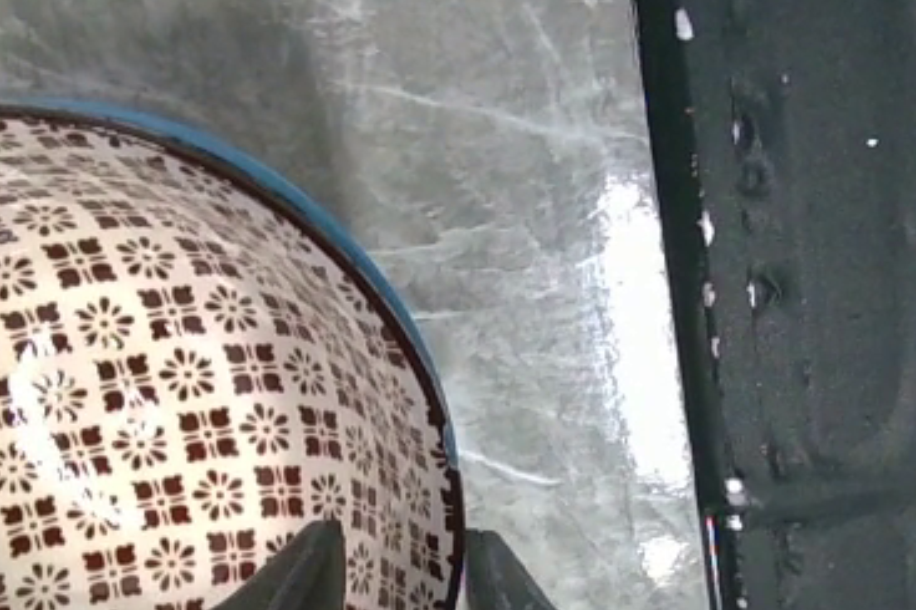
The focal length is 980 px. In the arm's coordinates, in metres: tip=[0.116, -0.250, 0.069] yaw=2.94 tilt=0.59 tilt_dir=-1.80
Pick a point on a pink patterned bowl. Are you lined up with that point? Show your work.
Pink patterned bowl: at (11, 377)
Going straight down, the gripper lands at: (404, 537)
Gap right in the image ≈ -0.074 m
Gap up in the image ≈ 0.018 m
Image right, in the arm's axes = (cos(yaw), sin(yaw)) = (cos(2.94), sin(2.94)) = (-0.980, 0.200)
Image up, in the arm's axes = (-sin(yaw), cos(yaw)) = (-0.200, -0.980)
Move = gap right × image right + gap up × image up = -0.074 × (-0.980, 0.200) + 0.018 × (-0.200, -0.980) = (0.069, -0.032) m
Target = tip + move = (0.116, -0.250) + (0.069, -0.032) = (0.185, -0.282) m
Distance to move = √(0.069² + (-0.032)²) = 0.076 m
Lined up (within 0.02 m)? 0.076 ≥ 0.02, so no
